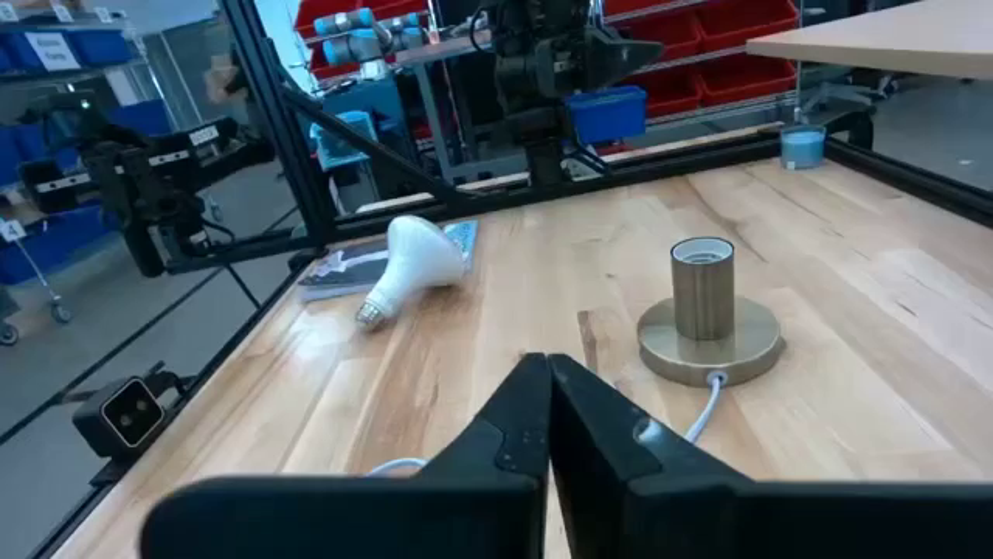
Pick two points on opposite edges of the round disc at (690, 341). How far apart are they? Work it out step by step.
Physical span ~ 8.9 cm
Edge pixels: (640, 343), (782, 340)
Apparent span = sqrt((782 - 640)**2 + (343 - 340)**2) = 142 px
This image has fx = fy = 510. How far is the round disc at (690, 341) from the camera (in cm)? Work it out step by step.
Depth = focal length * physical span / apparent span = 510 * 8.9 / 142 = 32.0 cm
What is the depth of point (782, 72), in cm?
260.5
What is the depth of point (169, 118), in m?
3.341
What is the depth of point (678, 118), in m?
2.679
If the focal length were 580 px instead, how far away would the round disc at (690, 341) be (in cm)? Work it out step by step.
Depth = focal length * physical span / apparent span = 580 * 8.9 / 142 = 36.4 cm
